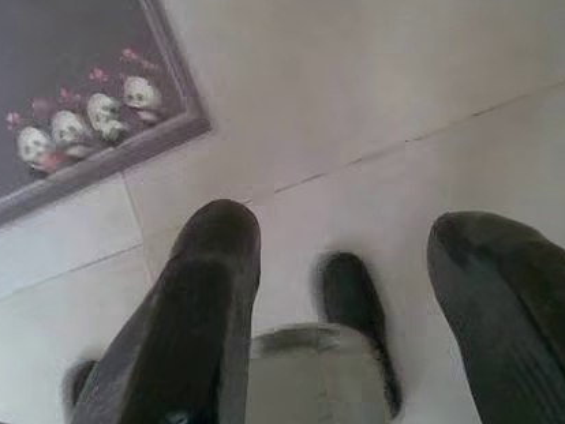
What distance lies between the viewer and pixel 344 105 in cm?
63.0

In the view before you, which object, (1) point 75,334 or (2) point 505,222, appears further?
(1) point 75,334

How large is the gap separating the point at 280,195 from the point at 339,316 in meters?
0.154

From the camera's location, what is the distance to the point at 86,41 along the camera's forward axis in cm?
66.6

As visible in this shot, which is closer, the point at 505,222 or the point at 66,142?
the point at 505,222

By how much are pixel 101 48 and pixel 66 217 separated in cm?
21.4

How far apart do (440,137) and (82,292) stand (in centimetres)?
46.4

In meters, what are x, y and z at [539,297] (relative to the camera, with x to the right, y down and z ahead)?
(0.031, 0.010, 0.067)

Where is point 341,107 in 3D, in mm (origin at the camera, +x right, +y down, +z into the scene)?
(68, -122, 630)

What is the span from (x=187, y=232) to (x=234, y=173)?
22.18 inches

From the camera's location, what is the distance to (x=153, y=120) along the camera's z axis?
65.5 centimetres

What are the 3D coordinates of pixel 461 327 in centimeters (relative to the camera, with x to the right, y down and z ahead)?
(2.9, 1.9, 9.0)

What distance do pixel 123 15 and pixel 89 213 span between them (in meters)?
0.247

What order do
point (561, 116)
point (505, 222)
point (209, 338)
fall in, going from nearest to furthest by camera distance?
point (209, 338), point (505, 222), point (561, 116)

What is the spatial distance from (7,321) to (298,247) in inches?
14.86

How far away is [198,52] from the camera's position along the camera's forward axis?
650 millimetres

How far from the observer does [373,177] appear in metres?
0.626

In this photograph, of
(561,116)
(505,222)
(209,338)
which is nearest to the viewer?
(209,338)

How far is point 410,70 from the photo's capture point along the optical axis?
0.622 m

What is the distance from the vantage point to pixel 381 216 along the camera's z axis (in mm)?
624

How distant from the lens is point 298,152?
63.6 cm

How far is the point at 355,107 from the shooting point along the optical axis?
62.9 cm

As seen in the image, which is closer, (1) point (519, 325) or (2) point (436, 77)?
(1) point (519, 325)
